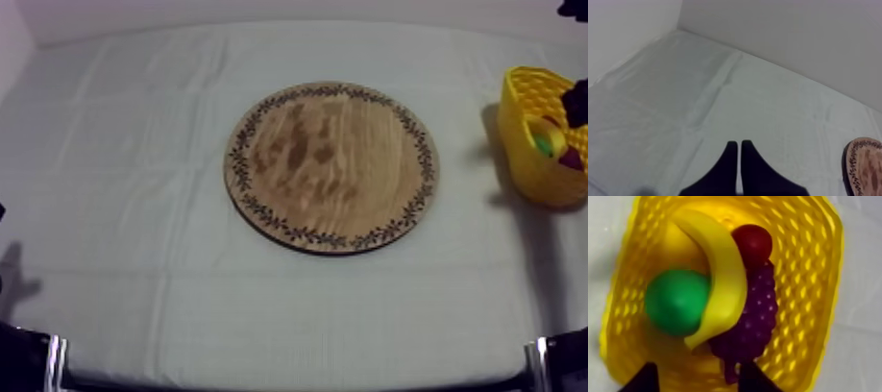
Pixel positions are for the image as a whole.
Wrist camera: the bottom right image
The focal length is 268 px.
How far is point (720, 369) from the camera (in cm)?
27.2
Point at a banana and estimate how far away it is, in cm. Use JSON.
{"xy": [719, 271], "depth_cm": 22.6}
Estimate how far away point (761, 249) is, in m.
0.25
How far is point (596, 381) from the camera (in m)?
0.27
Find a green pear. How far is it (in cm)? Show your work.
Position in the image: (673, 304)
Edge pixels: (664, 332), (686, 269)
Size in pixels = sqrt((686 - 664)^2 + (332 - 269)^2) = 67 px
Real size ≈ 5.8 cm
Depth = focal length * real size / size in pixels = 268 * 5.8 / 67 = 23.2 cm
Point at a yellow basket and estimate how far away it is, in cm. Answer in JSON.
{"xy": [817, 284], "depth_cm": 23.6}
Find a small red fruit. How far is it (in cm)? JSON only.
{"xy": [752, 242], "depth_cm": 25.2}
